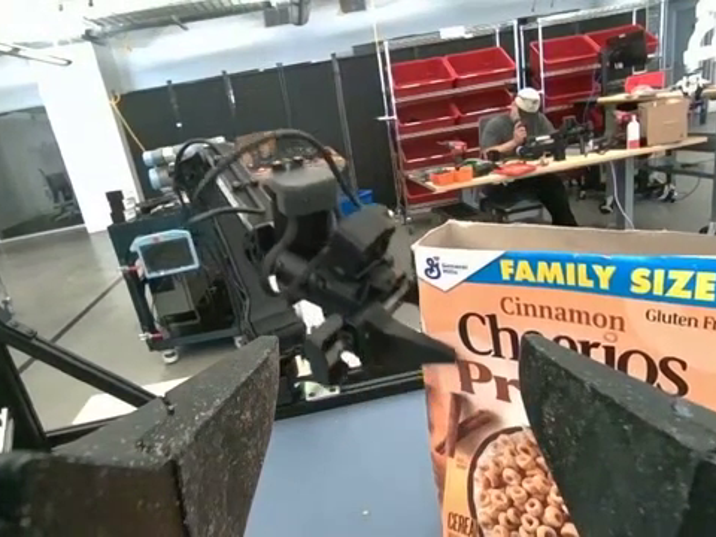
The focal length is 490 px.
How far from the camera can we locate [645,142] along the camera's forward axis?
9.826 feet

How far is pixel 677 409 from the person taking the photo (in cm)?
6.9

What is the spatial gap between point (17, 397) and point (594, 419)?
0.75m

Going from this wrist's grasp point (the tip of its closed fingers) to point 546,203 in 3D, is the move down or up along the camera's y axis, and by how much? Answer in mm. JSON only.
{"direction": "up", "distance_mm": 455}

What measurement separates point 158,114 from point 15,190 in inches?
73.45

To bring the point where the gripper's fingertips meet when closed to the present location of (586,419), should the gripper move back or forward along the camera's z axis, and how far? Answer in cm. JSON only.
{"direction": "back", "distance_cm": 3.0}

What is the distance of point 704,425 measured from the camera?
0.210ft

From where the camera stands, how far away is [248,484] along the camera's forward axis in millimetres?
85

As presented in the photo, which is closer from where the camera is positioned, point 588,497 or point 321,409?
point 588,497

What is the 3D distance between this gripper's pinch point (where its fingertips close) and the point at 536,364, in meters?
0.03

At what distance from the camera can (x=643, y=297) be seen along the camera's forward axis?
27.5cm

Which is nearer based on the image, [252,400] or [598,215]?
[252,400]

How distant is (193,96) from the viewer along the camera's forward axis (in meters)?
3.94

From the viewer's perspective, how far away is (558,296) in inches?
12.01

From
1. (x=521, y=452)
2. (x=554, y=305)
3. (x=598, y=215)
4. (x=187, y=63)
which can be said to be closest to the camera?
(x=554, y=305)

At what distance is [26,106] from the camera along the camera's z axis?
14.435 feet

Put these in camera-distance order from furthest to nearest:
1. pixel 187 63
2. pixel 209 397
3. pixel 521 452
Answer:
1. pixel 187 63
2. pixel 521 452
3. pixel 209 397

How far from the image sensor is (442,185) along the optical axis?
9.549 ft

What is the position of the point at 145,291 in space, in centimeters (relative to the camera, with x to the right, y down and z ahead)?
(-119.7, 13.0, 267.2)

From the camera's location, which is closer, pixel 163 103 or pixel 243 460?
pixel 243 460

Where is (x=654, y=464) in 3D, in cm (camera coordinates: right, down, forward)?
(4.0, 2.7, 6.5)

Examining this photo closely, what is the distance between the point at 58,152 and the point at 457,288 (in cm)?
532.8

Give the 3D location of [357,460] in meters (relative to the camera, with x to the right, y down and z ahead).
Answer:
(-0.001, 0.231, 0.576)

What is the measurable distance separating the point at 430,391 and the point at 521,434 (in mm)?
78

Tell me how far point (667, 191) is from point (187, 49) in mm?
4413

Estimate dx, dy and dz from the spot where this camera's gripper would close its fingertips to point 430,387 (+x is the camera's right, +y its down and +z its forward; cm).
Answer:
(5.1, 7.8, 28.6)

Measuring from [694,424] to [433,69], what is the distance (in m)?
4.40
